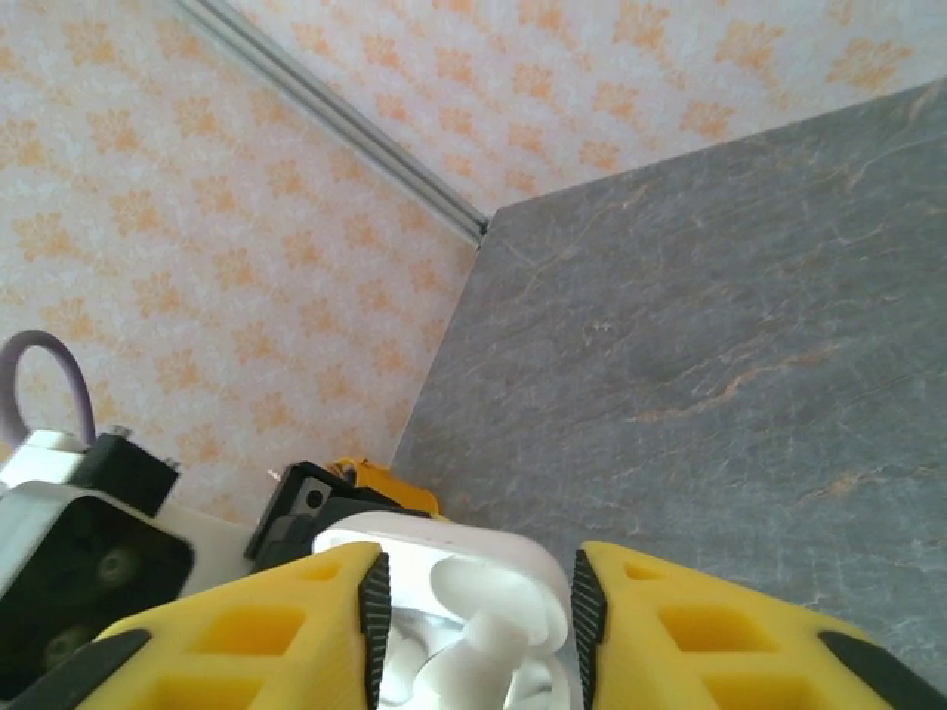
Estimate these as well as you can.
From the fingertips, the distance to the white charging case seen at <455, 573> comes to 2.3 cm.
